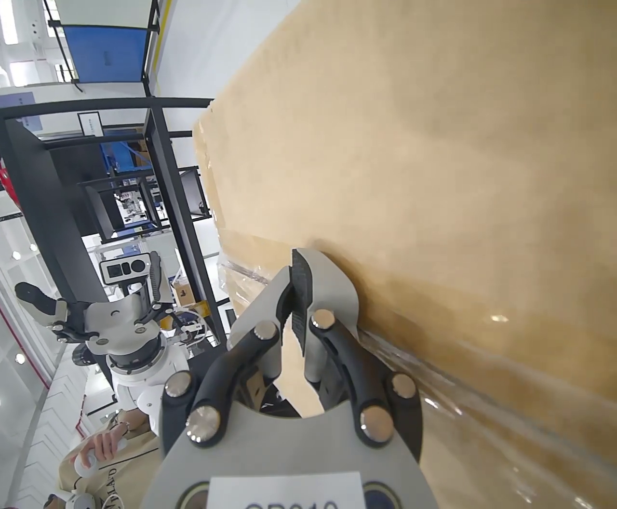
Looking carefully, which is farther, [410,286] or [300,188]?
[300,188]

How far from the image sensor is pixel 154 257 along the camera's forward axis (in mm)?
246

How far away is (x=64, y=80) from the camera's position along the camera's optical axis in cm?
233.1

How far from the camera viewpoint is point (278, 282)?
112 mm

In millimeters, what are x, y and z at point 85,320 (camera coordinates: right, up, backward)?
(-227, -65, -238)

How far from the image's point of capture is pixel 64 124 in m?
2.27

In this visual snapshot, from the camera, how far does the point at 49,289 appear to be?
3720 millimetres

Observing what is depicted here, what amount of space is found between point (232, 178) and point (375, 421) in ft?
0.55

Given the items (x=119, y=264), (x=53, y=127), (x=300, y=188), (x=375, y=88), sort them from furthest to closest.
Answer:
(x=53, y=127)
(x=119, y=264)
(x=300, y=188)
(x=375, y=88)

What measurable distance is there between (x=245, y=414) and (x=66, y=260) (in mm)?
774

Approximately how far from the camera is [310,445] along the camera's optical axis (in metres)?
0.05

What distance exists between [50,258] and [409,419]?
74.9cm

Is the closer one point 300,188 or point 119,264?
point 300,188

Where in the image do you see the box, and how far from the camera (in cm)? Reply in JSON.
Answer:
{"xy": [435, 183], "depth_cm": 6.6}

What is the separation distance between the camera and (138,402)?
0.33m

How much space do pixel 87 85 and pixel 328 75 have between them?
397.4cm

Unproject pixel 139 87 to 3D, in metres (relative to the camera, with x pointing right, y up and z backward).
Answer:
(-2.047, 2.168, -2.762)

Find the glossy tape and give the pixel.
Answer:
[481, 391]

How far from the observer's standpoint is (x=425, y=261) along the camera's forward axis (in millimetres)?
78
